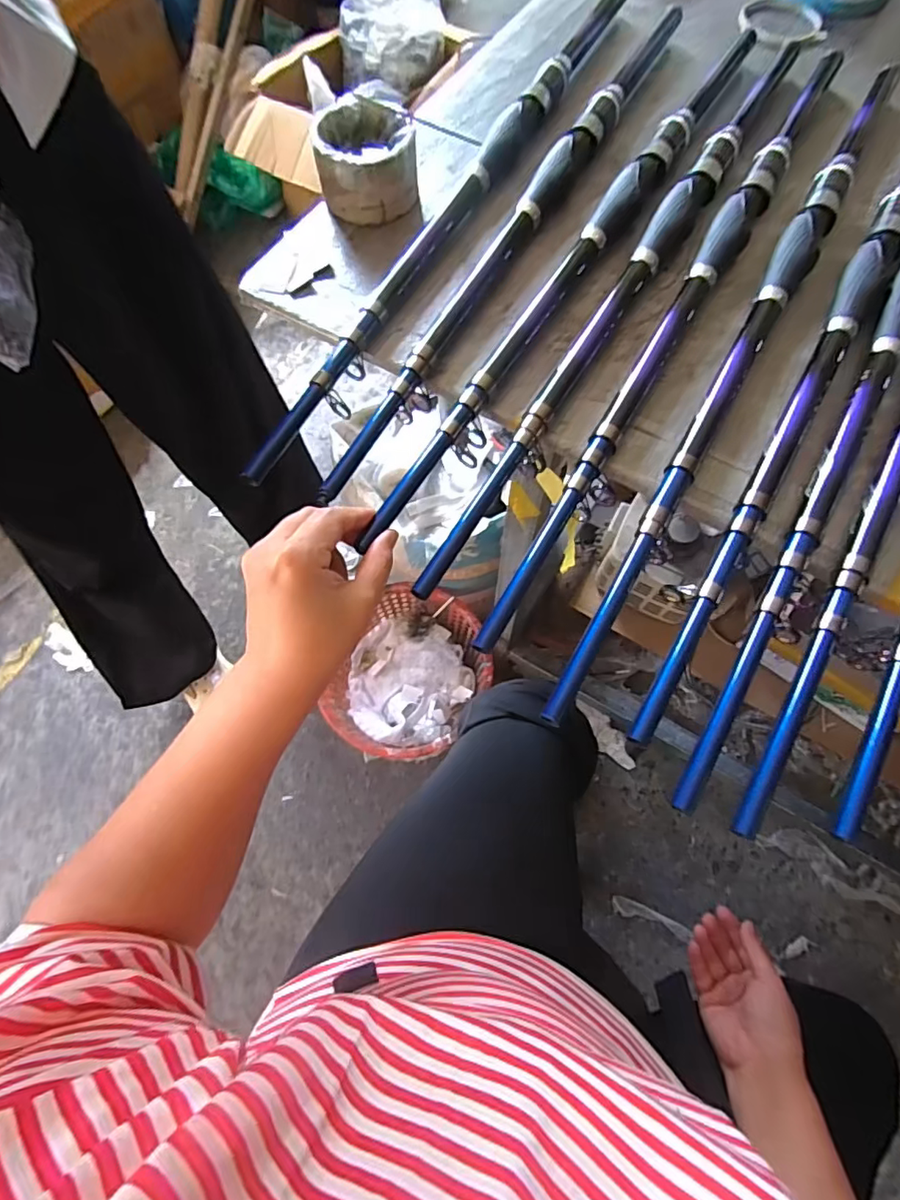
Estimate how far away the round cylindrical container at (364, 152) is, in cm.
45.1
